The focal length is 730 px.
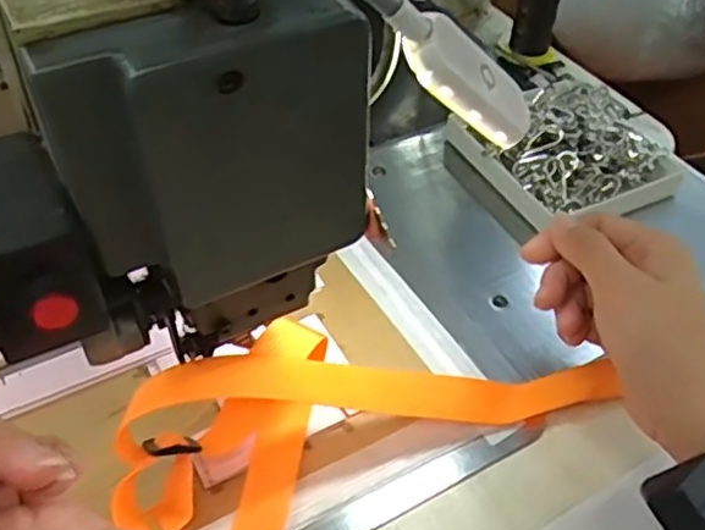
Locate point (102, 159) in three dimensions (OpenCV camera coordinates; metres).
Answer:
(-0.079, -0.034, 0.235)

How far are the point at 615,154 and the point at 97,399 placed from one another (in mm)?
375

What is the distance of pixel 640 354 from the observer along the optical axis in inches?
13.16

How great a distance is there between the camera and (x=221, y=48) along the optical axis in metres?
0.221

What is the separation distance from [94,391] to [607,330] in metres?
0.275

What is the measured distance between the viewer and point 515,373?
0.421 meters

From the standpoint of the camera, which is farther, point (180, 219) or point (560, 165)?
point (560, 165)

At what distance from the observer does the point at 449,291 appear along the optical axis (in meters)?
0.458

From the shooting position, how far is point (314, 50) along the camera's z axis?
0.235m

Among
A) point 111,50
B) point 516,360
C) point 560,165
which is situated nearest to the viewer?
point 111,50

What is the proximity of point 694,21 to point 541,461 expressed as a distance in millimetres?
1084

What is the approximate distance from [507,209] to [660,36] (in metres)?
0.941

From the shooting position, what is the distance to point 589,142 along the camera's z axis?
515 mm

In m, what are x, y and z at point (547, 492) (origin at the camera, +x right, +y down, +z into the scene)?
(0.101, 0.117, 0.376)

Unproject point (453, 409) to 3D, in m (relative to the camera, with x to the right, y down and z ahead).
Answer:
(0.054, 0.077, 0.389)

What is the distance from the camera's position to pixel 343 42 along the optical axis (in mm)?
238

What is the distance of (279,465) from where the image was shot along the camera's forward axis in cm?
37.3

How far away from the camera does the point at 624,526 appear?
356 mm

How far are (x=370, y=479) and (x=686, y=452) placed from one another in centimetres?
15.1

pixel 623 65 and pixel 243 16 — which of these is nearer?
pixel 243 16

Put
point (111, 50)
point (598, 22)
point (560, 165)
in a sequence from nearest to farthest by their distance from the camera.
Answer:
point (111, 50) < point (560, 165) < point (598, 22)

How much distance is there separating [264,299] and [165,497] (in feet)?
0.373

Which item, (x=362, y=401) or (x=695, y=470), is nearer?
(x=695, y=470)
